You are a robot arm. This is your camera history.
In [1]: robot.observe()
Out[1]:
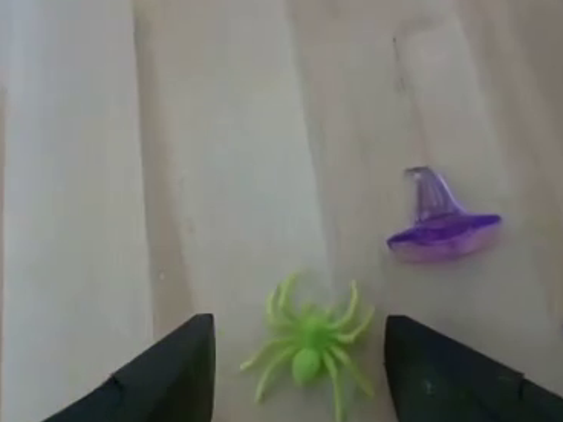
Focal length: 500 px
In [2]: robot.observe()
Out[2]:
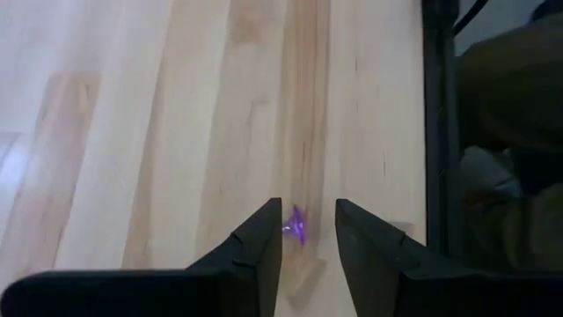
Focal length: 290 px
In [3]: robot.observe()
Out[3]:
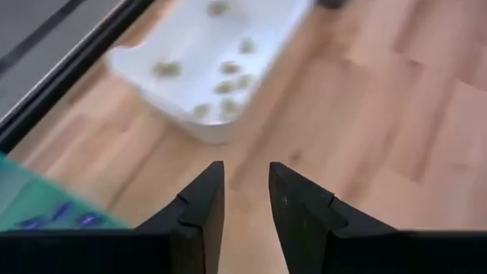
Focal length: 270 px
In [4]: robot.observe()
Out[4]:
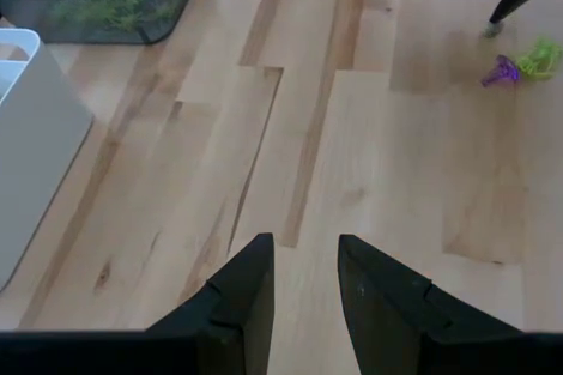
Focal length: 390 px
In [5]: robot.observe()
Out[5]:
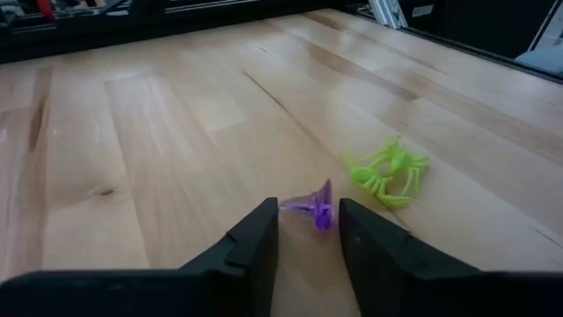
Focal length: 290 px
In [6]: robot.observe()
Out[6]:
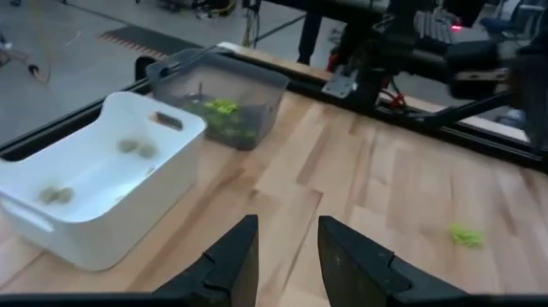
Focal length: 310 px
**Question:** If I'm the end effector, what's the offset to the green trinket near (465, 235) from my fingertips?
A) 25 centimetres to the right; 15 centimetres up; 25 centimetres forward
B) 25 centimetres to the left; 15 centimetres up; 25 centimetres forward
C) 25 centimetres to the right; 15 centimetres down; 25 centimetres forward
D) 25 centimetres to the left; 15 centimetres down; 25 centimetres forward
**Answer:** C

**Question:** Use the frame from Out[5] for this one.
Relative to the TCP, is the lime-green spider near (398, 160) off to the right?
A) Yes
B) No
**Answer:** A

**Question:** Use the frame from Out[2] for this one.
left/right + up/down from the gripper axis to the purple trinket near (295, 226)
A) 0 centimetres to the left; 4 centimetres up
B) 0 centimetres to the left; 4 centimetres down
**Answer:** B

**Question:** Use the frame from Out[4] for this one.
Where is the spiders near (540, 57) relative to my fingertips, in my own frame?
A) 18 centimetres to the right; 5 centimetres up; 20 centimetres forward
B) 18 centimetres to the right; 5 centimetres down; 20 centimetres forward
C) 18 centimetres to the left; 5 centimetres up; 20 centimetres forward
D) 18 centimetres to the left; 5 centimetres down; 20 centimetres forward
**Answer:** A

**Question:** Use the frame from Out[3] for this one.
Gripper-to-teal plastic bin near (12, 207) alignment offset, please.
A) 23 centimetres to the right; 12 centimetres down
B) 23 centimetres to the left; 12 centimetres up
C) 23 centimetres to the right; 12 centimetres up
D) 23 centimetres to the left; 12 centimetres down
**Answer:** D

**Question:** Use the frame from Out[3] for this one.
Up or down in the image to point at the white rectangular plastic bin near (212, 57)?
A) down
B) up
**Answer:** B

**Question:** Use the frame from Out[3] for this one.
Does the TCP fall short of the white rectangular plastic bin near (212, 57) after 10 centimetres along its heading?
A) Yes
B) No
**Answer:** A

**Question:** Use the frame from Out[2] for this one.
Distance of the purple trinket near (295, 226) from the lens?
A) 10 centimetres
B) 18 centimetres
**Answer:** B

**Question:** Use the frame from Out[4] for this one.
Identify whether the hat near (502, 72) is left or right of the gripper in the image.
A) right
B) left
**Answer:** A

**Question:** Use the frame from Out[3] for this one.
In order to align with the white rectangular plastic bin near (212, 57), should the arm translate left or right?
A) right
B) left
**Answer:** B

